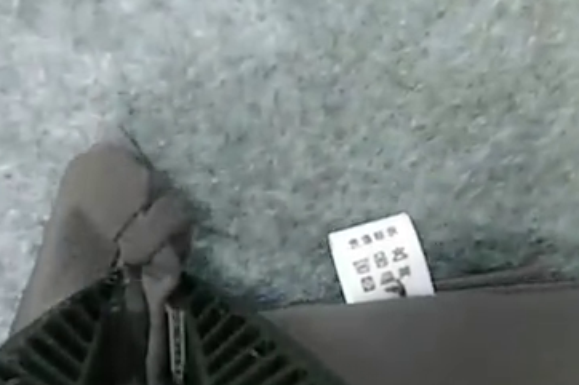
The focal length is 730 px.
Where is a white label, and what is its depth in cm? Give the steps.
Position in the image: (383, 257)
Opposite edges: (336, 275), (424, 251)
Span in pixels = sqrt((424 - 336)^2 + (275 - 251)^2) = 91 px
Physical span: about 1.6 cm
Depth = focal length * physical span / span in pixels = 730 * 1.6 / 91 = 12.8 cm
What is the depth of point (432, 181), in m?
0.123
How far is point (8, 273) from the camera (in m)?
0.127
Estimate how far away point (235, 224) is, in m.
0.125
